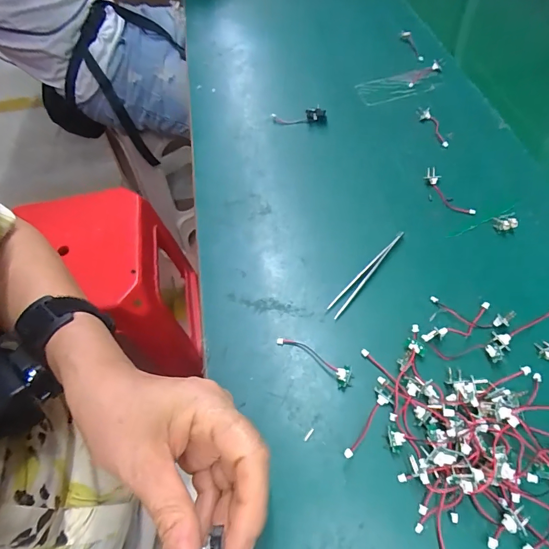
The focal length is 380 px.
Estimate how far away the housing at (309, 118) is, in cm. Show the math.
Edge pixels: (270, 116), (327, 115)
Actual span parallel to the image plane ≈ 6.5 cm
Span in pixels = sqrt((327 - 270)^2 + (116 - 115)^2) = 57 px
Depth = focal length * actual span / span in pixels = 380 * 6.5 / 57 = 43.3 cm
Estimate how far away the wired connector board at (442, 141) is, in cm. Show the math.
Edge pixels: (420, 110), (447, 148)
Actual span parallel to the image plane ≈ 5.1 cm
Span in pixels = sqrt((447 - 420)^2 + (148 - 110)^2) = 47 px
Depth = focal length * actual span / span in pixels = 380 * 5.1 / 47 = 41.2 cm
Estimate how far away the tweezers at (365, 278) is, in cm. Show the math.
Edge pixels: (401, 232), (329, 311)
Actual span parallel to the image plane ≈ 9.2 cm
Span in pixels = sqrt((401 - 329)^2 + (311 - 232)^2) = 107 px
Depth = focal length * actual span / span in pixels = 380 * 9.2 / 107 = 32.7 cm
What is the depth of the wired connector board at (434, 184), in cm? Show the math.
Edge pixels: (427, 168), (473, 216)
Actual span parallel to the image plane ≈ 6.2 cm
Span in pixels = sqrt((473 - 427)^2 + (216 - 168)^2) = 66 px
Depth = focal length * actual span / span in pixels = 380 * 6.2 / 66 = 35.7 cm
